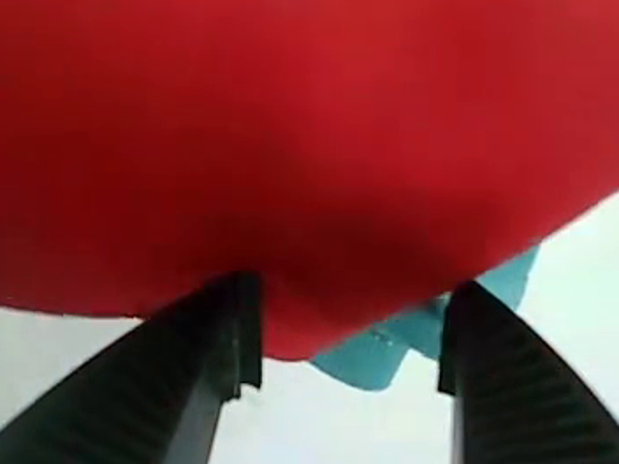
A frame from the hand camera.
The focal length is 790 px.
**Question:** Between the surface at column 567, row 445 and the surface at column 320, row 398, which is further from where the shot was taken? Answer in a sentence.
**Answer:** Ranking the surface at column 320, row 398 and the surface at column 567, row 445 by depth, the farther comes out as the surface at column 320, row 398.

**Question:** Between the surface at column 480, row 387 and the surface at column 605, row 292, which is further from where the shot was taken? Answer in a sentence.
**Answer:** Ranking the surface at column 605, row 292 and the surface at column 480, row 387 by depth, the farther comes out as the surface at column 605, row 292.

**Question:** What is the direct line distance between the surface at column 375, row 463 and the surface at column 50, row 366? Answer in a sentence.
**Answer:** The distance from the surface at column 375, row 463 to the surface at column 50, row 366 is 9.2 cm.

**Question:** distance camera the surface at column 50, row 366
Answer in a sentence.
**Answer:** Along the camera's viewing axis, the surface at column 50, row 366 is 20.7 cm out.

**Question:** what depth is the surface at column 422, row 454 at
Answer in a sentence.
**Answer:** The distance from the camera to the surface at column 422, row 454 is 22.4 cm.

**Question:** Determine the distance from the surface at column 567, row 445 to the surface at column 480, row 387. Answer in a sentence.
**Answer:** The surface at column 480, row 387 lies at a distance from the surface at column 567, row 445 of about 1.5 cm.

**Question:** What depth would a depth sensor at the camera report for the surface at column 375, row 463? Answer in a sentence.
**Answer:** The distance between the lens and the surface at column 375, row 463 is 22.4 cm.

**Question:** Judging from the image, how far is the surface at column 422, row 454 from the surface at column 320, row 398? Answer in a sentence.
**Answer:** The vector from the surface at column 422, row 454 to the surface at column 320, row 398 has a length of 3.4 cm.

